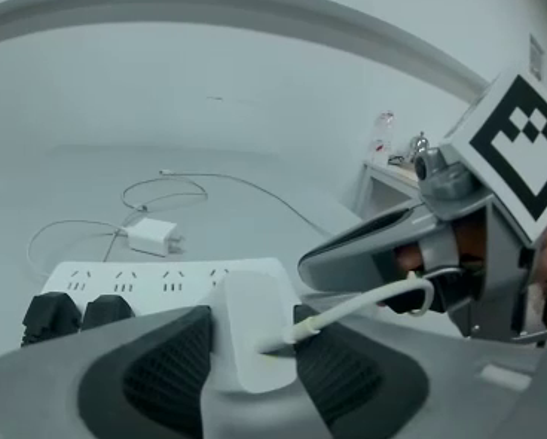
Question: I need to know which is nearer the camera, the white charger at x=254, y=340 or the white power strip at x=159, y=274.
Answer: Should be the white charger.

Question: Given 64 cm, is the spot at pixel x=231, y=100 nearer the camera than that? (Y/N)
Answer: N

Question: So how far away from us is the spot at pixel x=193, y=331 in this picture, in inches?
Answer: The camera is 3.7 in from the spot at pixel x=193, y=331.

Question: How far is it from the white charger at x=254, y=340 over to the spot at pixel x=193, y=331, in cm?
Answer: That's roughly 2.9 cm.

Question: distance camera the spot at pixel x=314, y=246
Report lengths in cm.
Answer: Somewhere near 34.9 cm.

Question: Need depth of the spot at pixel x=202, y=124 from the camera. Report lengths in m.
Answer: Its depth is about 0.972 m.

